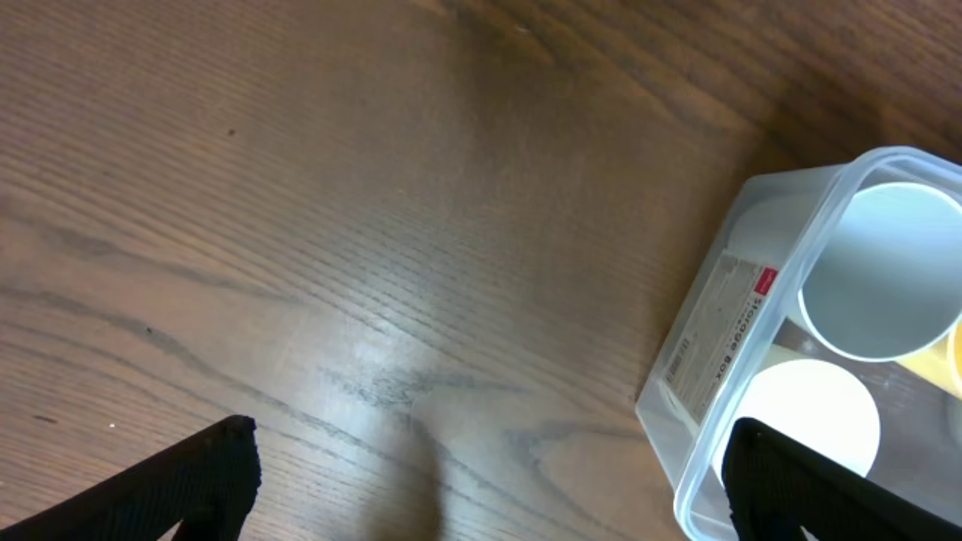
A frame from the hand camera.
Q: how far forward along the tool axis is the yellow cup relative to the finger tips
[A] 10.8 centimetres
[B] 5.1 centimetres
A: [A] 10.8 centimetres
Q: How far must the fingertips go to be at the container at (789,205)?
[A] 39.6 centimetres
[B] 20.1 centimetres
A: [B] 20.1 centimetres
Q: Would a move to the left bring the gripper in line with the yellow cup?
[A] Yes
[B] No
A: [B] No
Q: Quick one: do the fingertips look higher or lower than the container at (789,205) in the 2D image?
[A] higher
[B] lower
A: [B] lower
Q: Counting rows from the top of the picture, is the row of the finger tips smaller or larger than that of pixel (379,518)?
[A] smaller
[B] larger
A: [A] smaller
